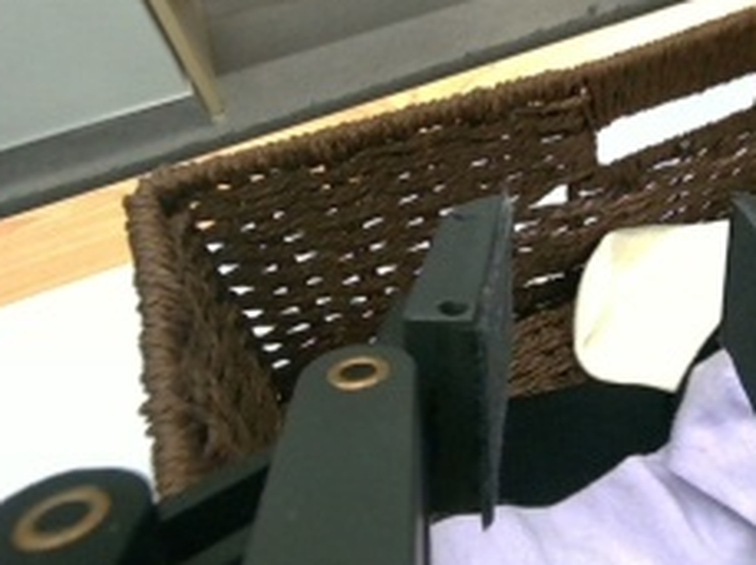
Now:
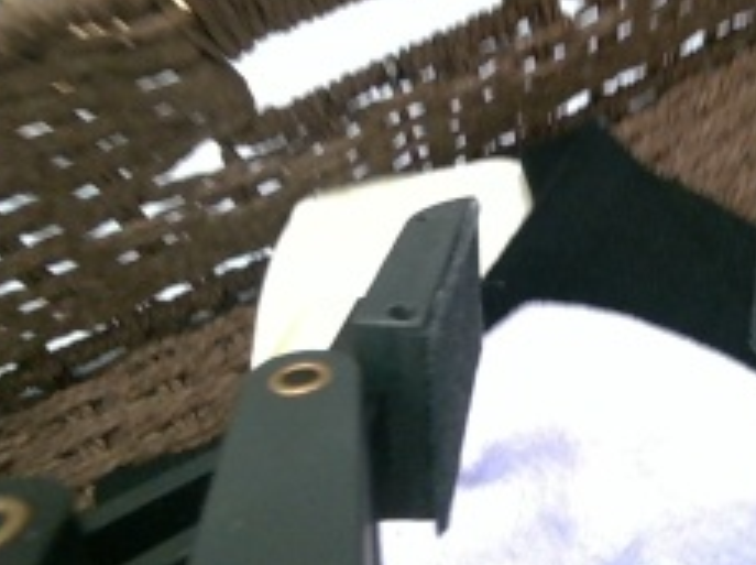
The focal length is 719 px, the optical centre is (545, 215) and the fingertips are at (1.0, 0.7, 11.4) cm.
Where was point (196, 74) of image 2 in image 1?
[576, 137]
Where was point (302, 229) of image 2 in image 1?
[607, 253]
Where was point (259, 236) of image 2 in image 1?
[570, 257]
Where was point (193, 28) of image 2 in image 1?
[588, 106]
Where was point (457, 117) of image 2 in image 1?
[711, 186]
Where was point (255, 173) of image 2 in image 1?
[587, 208]
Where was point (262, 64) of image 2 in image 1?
[611, 134]
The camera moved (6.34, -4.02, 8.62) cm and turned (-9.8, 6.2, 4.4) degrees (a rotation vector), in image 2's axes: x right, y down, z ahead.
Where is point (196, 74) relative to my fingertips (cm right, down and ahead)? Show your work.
Match in image 1: (576, 137)
Lens distortion: small
With the camera's turn undone = (576, 137) rotated by (9.8, -6.2, -4.4) degrees = (487, 9)
Disparity in x = 487 - 196 = 291 px
Pixels from centre = 487 - 545 = -58 px
Depth = (focal length · move right - pixels from centre · move ahead) / disparity = (719 · 6.34 - (-58) · 8.62) / 291 = (4558.46 - (-499.96)) / 291 = 5058.42 / 291 = 17.4 cm
Right of the camera = (x - centre x) · depth / focal length = (196 - 545) · 17.4 / 719 = -8.4 cm
Down from the camera = (y - centre y) · depth / focal length = (74 - 215) · 17.4 / 719 = -3.4 cm
From the fingertips = (right, down, depth) - fingertips = (-8.4, -3.4, 17.4) - (1.0, 0.7, 11.4) = (-9.4, -4.1, 6.0) cm
Between the fingers? no
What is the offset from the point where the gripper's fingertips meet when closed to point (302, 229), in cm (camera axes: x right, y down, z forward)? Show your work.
Match in image 1: (607, 253)
Lens distortion: small
With the camera's turn undone = (607, 253) rotated by (9.8, -6.2, -4.4) degrees = (527, 128)
Disparity in x = 527 - 302 = 225 px
Pixels from centre = 527 - 545 = -18 px
Depth = (focal length · move right - pixels from centre · move ahead) / disparity = (719 · 6.34 - (-18) · 8.62) / 225 = (4558.46 - (-155.16)) / 225 = 4713.62 / 225 = 20.9 cm
Right of the camera = (x - centre x) · depth / focal length = (302 - 545) · 20.9 / 719 = -7.1 cm
Down from the camera = (y - centre y) · depth / focal length = (229 - 215) · 20.9 / 719 = 0.4 cm
From the fingertips = (right, down, depth) - fingertips = (-7.1, 0.4, 20.9) - (1.0, 0.7, 11.4) = (-8.1, -0.3, 9.5) cm
Between the fingers? no
